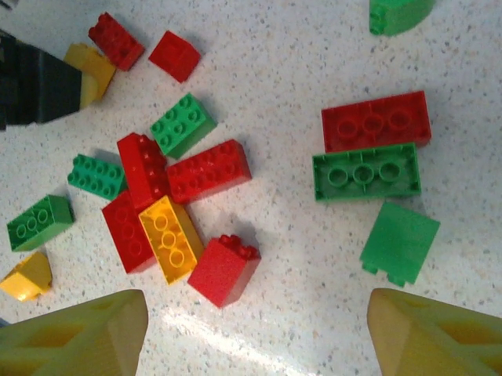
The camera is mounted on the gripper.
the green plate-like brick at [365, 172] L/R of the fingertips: Right.
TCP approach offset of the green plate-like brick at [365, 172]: 118mm.
